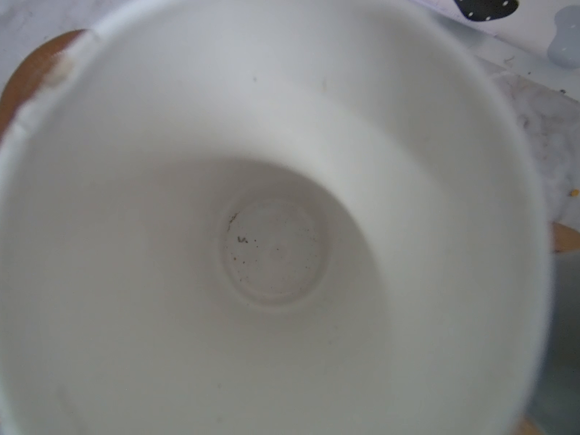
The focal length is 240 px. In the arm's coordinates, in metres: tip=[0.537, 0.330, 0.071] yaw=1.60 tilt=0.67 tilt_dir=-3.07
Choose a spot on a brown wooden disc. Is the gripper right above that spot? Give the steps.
Brown wooden disc: at (37, 64)
Where the gripper would land: (275, 327)
Gap right in the picture ≈ -0.149 m
Gap up in the picture ≈ 0.149 m
Picture right, in the arm's axes = (cos(yaw), sin(yaw)) = (cos(1.60), sin(1.60)) = (-0.029, 1.000)
Picture up, in the arm's axes = (-sin(yaw), cos(yaw)) = (-1.000, -0.029)
Move = gap right × picture right + gap up × picture up = -0.149 × (-0.029, 1.000) + 0.149 × (-1.000, -0.029) = (-0.145, -0.153) m
Target = tip + move = (0.537, 0.330) + (-0.145, -0.153) = (0.392, 0.177) m
Distance to move = √((-0.145)² + (-0.153)²) = 0.211 m
Lined up (within 0.02 m)? 0.211 ≥ 0.02, so no
